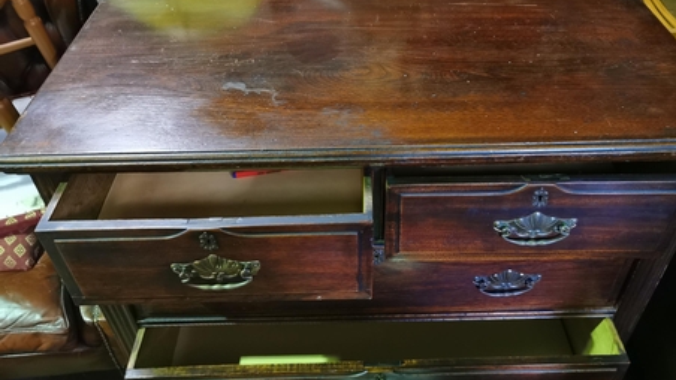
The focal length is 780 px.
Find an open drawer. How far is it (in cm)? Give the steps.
Location: (373, 373)
Edges: (126, 377), (624, 368)
Apparent size = √((624 − 126)² + (377 − 368)²) = 498 px
Physical size ≈ 97.3 cm
Depth = focal length × physical size ÷ apparent size = 780 × 97.3 ÷ 498 = 152.4 cm
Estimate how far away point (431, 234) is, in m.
1.318
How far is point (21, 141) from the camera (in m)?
1.235
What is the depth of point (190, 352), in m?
1.610
